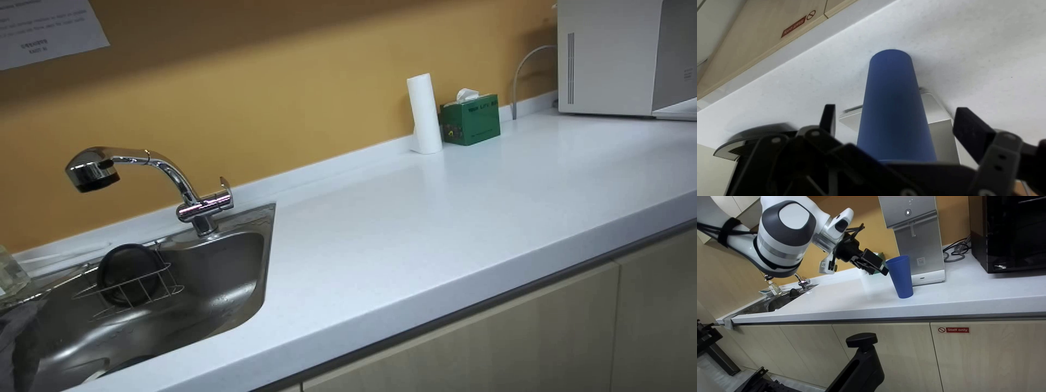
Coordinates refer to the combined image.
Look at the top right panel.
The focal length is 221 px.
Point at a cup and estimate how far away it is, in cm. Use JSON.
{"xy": [892, 100], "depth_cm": 23.4}
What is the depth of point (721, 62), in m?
0.641
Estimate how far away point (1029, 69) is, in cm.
30.0
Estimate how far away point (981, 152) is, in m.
0.128
